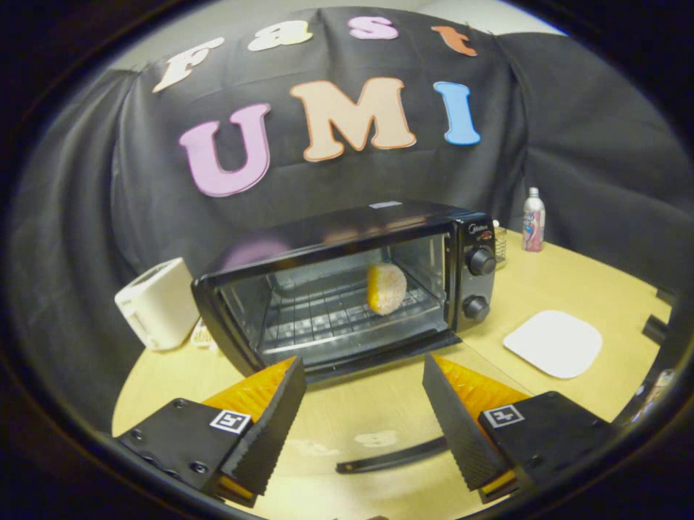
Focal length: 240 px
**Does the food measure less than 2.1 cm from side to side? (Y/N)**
N

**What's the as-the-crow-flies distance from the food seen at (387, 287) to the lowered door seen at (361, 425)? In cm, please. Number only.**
18.6

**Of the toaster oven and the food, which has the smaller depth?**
food

